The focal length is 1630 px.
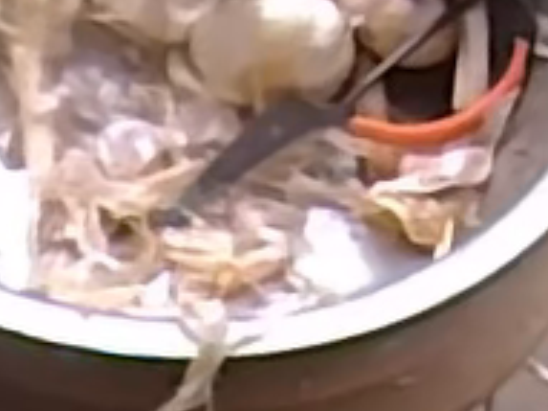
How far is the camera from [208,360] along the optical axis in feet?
1.558

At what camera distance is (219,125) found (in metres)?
0.636

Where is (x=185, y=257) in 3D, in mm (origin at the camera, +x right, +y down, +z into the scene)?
(-33, 19, 606)

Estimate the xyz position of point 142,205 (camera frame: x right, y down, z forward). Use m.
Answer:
(-0.049, 0.000, 0.612)

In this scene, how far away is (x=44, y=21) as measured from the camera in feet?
2.075

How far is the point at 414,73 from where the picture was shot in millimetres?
633

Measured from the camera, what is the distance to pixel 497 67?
2.052ft

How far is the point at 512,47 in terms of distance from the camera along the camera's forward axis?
623mm

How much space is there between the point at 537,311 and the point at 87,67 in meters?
0.203

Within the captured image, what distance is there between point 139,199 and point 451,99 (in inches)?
4.93

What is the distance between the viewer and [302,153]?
0.624 m

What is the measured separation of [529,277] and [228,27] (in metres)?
0.145

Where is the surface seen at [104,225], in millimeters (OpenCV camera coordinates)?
(-62, 7, 605)

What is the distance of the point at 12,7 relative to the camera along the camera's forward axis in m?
0.628

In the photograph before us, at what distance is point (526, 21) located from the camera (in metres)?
0.622

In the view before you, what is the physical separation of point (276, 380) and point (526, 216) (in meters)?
0.093

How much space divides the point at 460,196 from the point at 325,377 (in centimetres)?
12.7
